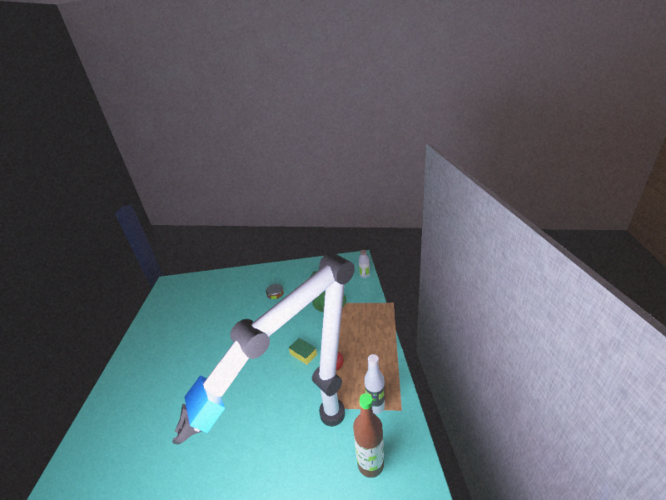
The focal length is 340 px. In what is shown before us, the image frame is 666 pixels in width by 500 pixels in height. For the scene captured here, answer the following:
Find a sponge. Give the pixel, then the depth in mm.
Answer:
[302,351], 1297 mm

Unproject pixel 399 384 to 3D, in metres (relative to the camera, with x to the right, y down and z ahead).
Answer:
(0.230, 0.468, 1.181)

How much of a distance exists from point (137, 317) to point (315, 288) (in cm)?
123.1

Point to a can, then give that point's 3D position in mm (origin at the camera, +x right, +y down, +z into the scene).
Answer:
(275, 291), at (-279, 199, 1638)

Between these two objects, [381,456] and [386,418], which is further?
[386,418]

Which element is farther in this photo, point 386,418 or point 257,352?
point 386,418

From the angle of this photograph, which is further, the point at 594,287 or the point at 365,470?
the point at 365,470

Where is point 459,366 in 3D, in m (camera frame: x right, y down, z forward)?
(0.591, 0.545, 1.592)

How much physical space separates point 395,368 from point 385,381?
2.59 inches

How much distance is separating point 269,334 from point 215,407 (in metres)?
0.179

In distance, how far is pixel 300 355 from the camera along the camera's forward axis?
1288 mm

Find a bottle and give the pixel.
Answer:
[364, 264]

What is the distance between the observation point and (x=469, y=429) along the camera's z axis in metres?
1.566

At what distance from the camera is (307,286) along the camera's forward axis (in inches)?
31.99

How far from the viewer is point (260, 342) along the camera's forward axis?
0.745 m

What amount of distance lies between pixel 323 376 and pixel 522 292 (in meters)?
0.626

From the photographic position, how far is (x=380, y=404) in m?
1.074

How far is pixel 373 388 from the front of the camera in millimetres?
1029

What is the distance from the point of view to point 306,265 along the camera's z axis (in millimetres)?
1862

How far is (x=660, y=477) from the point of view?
617 mm
